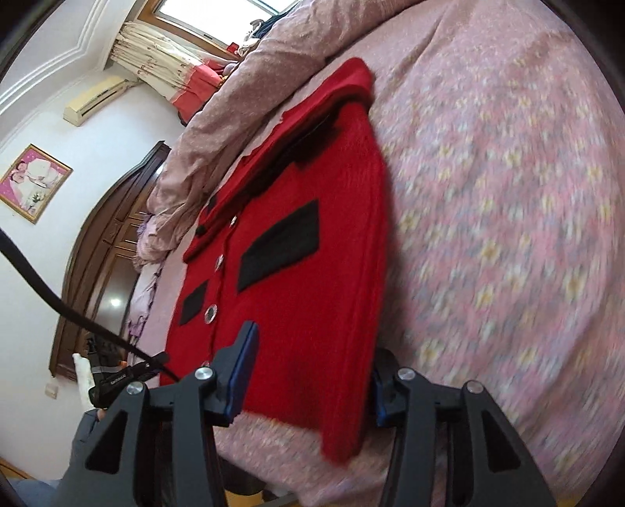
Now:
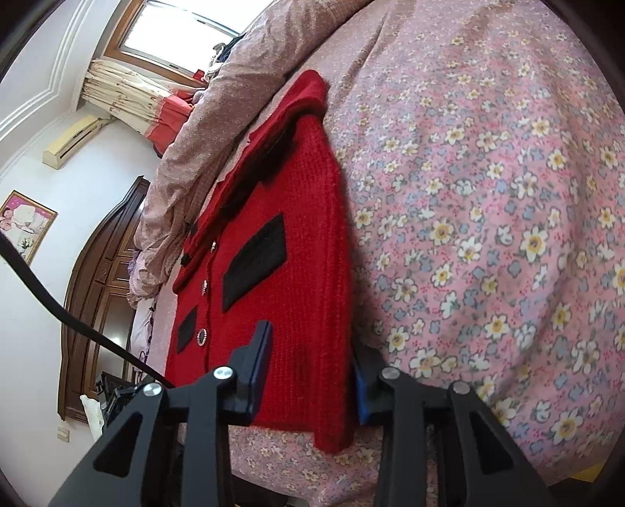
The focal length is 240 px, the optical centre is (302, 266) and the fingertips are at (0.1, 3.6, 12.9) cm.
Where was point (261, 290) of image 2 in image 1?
[284, 276]
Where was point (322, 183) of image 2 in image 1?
[366, 177]
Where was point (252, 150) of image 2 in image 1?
[289, 129]
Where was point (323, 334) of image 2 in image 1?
[349, 335]
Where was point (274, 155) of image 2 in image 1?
[312, 138]
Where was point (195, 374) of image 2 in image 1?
[199, 351]
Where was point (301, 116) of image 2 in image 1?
[346, 102]
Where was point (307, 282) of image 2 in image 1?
[339, 277]
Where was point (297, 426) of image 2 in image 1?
[308, 422]
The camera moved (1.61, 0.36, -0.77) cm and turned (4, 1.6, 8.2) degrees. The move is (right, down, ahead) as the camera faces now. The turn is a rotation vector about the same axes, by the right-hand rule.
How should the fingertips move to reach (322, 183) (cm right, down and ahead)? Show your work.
Match in image 1: (366, 177)
Lens distortion: too large to triangulate
Depth ≈ 14.9 cm
Right of the camera ≈ 1.4 cm
Down from the camera ≈ -5.4 cm
Offset = (right, down, depth) − fingertips = (1.4, -5.4, 14.9) − (0.1, 3.6, 12.9) = (1.3, -9.0, 2.0) cm
Is that point where the fingertips would close? no
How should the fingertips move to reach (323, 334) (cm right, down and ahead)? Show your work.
Match in image 1: (349, 335)
Lens distortion: too large to triangulate
Depth ≈ 9.8 cm
Right of the camera = (x − centre x) × depth / focal length = (323 − 302) × 9.8 / 240 = 0.9 cm
Down from the camera = (y − centre y) × depth / focal length = (334 − 266) × 9.8 / 240 = 2.8 cm
Offset = (right, down, depth) − fingertips = (0.9, 2.8, 9.8) − (0.1, 3.6, 12.9) = (0.8, -0.8, -3.1) cm
Is that point where the fingertips would close? maybe
